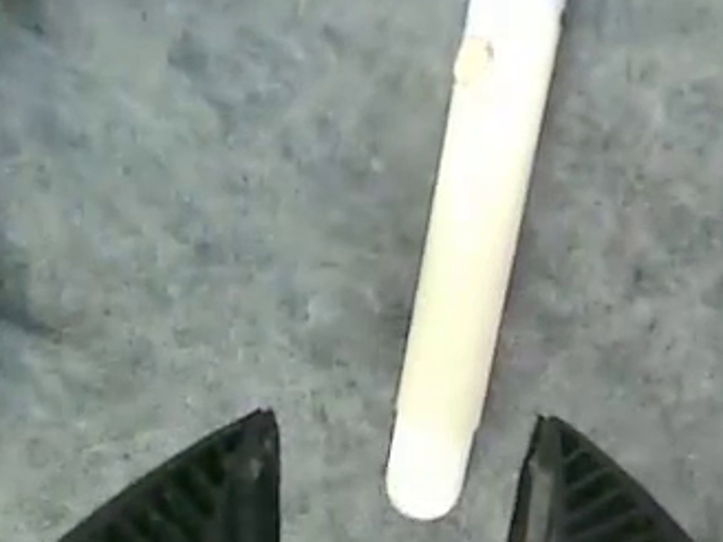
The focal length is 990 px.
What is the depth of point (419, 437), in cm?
14.4
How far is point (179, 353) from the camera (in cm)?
14.4
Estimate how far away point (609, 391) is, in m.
0.147
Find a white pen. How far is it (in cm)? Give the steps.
Location: (499, 137)
Edges: (446, 128), (537, 145)
Apparent span = √((537 − 446)² + (145 − 128)²) = 93 px
Real span ≈ 1.2 cm
Distance = focal length × real span / apparent span = 990 × 1.2 / 93 = 12.8 cm
